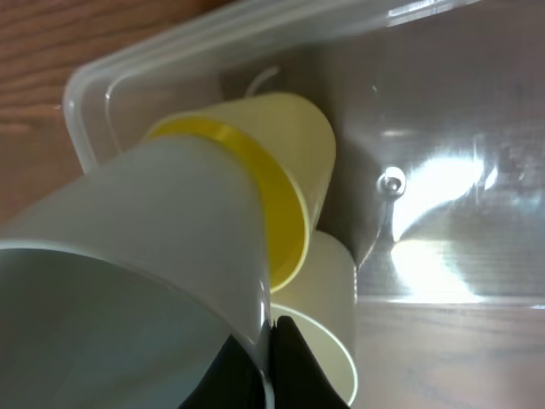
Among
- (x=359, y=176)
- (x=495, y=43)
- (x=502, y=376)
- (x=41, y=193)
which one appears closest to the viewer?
(x=495, y=43)

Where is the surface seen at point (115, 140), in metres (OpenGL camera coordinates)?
(-0.109, 0.044, -0.252)

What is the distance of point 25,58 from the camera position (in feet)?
0.810

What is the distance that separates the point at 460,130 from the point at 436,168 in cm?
2.2

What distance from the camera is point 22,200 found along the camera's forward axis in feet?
1.039

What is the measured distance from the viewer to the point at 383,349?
9.97 inches

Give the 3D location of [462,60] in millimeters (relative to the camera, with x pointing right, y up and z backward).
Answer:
(85, 64, -166)

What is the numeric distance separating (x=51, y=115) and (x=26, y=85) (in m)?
0.026

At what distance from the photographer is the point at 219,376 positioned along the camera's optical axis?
0.064 meters

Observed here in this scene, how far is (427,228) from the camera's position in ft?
0.675

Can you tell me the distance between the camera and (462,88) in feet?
0.560

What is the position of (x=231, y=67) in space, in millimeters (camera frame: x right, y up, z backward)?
(-23, 75, -202)

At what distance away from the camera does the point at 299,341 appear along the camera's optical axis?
80 millimetres

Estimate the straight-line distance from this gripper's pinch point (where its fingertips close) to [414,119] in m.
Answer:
0.137

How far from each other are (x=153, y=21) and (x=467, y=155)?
182 millimetres

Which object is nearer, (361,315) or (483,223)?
(483,223)

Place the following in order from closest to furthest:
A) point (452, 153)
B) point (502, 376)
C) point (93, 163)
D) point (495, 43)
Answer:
point (495, 43) < point (452, 153) < point (502, 376) < point (93, 163)

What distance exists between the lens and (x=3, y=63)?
25.5 cm

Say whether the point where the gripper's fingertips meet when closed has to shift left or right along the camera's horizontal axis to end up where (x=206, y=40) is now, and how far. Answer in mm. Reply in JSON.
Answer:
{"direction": "left", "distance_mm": 32}

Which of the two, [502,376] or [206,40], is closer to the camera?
[206,40]

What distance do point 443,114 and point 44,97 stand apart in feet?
0.847

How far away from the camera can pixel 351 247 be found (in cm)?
22.6

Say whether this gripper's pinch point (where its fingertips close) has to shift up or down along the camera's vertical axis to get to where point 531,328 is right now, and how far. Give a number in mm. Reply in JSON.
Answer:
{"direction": "down", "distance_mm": 36}

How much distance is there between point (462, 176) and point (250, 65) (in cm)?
12.4

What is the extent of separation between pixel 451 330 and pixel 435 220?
7.6 cm

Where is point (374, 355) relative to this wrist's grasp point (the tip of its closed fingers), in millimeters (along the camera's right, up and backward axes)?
(75, -71, -163)
